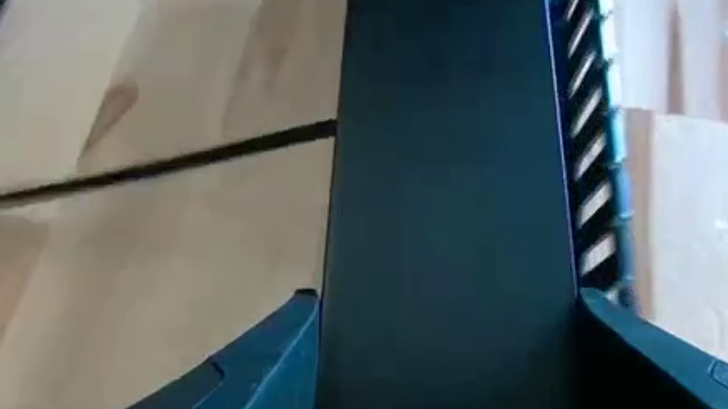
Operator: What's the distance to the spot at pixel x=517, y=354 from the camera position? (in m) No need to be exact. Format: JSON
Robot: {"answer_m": 0.09}
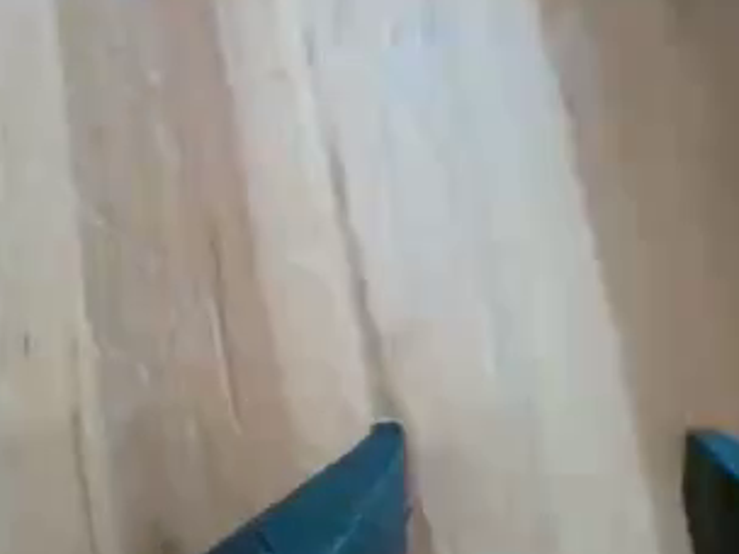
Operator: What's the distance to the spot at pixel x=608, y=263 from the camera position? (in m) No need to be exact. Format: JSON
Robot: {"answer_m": 0.14}
